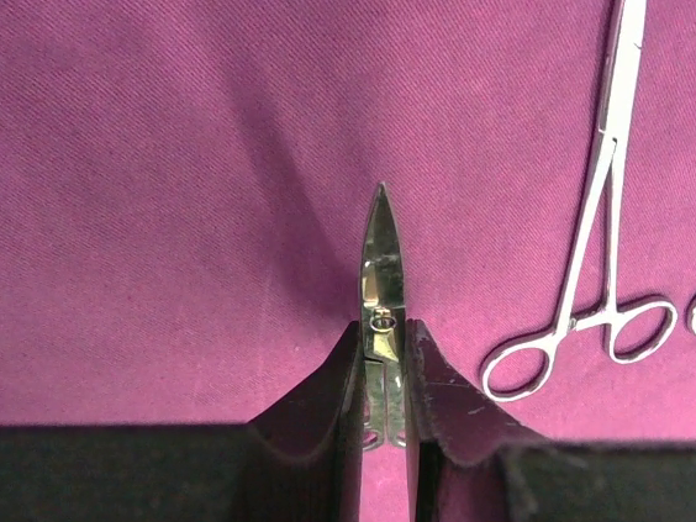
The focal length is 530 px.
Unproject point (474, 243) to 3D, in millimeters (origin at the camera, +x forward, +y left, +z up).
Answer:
(145, -35, 5)

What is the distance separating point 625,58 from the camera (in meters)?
0.119

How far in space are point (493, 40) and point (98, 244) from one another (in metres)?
0.098

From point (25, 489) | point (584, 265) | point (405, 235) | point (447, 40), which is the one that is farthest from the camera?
point (584, 265)

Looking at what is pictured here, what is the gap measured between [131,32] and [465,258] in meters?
0.096

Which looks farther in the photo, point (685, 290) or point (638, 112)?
point (685, 290)

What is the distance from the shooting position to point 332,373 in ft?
0.340

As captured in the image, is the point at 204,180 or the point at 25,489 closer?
the point at 25,489

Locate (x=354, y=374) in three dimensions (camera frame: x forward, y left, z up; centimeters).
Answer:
(10.4, -0.1, -2.2)

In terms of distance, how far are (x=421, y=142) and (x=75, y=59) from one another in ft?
0.235

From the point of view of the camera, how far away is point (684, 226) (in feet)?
0.524

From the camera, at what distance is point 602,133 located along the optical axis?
0.428 feet

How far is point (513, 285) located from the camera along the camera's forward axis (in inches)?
6.25

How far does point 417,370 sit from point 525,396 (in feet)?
0.357

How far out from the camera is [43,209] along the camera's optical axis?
0.381 ft

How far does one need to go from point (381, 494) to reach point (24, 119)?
17.8 centimetres

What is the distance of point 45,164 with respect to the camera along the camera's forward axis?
11.1cm

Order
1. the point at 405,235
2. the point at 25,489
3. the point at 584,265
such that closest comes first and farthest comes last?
the point at 25,489, the point at 405,235, the point at 584,265

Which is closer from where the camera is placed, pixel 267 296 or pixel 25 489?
pixel 25 489

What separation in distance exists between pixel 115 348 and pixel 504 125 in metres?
0.113

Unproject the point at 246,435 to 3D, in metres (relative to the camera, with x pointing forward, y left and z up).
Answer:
(0.037, 0.007, -0.012)

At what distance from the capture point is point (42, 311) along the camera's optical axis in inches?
5.14

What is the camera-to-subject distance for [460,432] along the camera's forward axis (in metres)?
0.074
